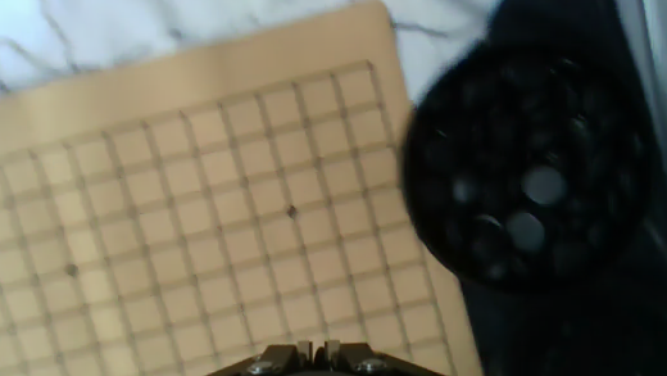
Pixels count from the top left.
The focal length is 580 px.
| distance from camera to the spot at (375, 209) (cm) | 34.2 |
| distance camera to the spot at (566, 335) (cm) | 34.5 |
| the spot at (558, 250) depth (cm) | 30.4 |
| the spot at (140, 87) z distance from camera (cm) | 33.4 |
